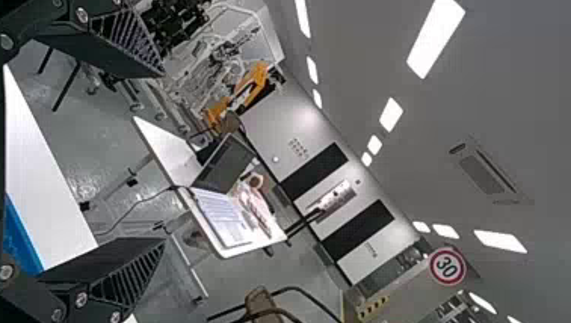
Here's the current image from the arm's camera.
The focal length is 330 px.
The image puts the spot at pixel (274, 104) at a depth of 8.39m.
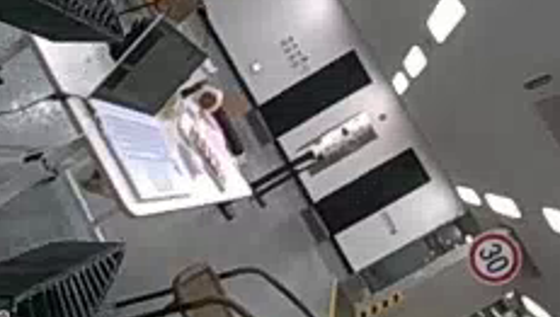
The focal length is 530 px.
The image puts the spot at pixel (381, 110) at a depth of 8.98m.
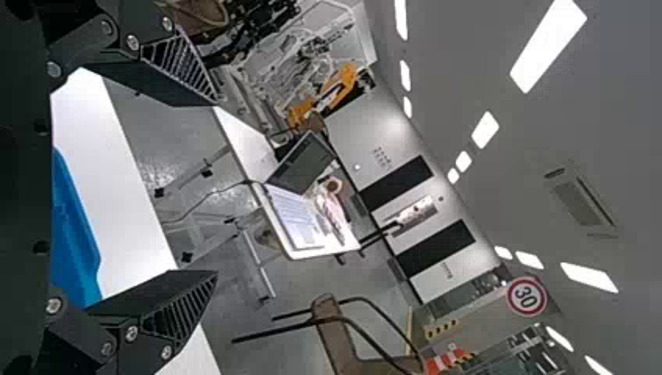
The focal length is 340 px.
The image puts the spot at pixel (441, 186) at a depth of 8.35m.
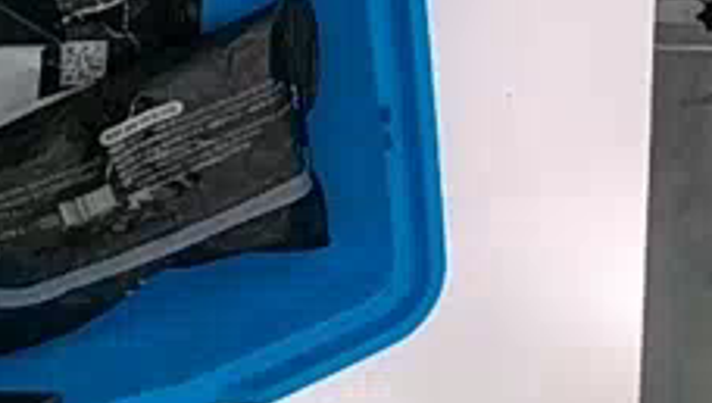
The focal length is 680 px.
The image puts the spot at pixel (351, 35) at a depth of 0.21m.
